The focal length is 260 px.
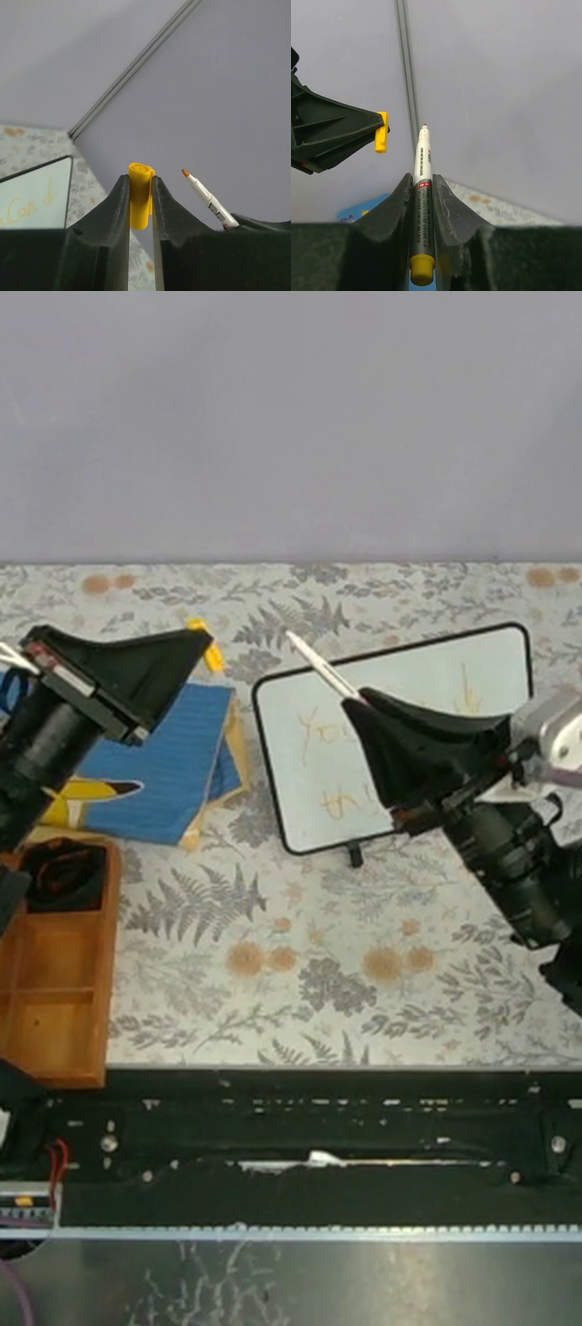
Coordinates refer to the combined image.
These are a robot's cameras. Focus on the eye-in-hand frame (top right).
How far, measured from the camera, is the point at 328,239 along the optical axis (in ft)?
0.106

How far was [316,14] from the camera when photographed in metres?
0.665

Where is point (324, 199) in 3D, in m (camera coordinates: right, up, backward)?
(-0.339, -0.163, -0.776)

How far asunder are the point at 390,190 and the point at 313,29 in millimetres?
579

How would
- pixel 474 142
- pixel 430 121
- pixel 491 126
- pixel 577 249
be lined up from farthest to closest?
pixel 430 121, pixel 474 142, pixel 491 126, pixel 577 249

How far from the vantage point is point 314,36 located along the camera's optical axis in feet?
2.199

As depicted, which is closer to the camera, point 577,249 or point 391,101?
point 577,249

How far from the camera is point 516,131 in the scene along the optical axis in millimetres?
730

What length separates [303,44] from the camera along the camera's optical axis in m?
0.654

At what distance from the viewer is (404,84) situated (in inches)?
36.60

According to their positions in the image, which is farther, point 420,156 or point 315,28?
point 315,28

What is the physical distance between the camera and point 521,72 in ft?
2.178

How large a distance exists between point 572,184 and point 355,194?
0.644 m

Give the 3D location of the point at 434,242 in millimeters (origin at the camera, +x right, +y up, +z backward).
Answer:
(-1, -40, -107)

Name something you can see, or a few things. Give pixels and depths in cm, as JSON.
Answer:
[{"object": "white marker", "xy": [422, 159], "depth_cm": 16.6}]

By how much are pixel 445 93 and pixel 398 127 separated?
22.0cm

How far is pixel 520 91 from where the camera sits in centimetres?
68.4

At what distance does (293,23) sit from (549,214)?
0.846 metres
